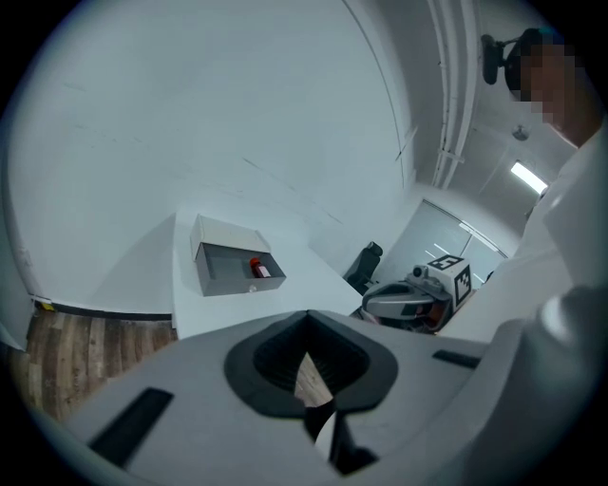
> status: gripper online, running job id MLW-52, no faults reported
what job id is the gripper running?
MLW-52
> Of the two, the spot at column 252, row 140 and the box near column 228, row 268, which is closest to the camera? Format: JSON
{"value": "box near column 228, row 268"}
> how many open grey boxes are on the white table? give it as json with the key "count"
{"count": 1}
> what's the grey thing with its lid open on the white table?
a box
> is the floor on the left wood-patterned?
yes, it is
